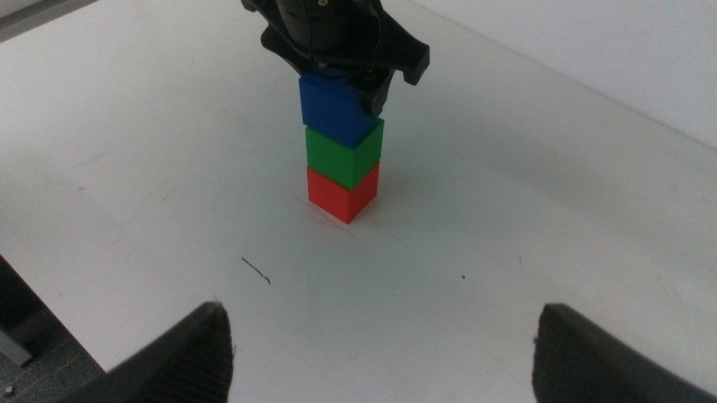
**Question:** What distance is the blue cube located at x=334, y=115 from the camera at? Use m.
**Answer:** 0.389 metres

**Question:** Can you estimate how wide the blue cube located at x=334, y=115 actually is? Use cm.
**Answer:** 6.6 centimetres

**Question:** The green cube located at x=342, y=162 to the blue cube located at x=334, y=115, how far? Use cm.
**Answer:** 5.3 centimetres

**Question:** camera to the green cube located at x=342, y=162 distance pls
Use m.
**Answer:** 0.431 metres

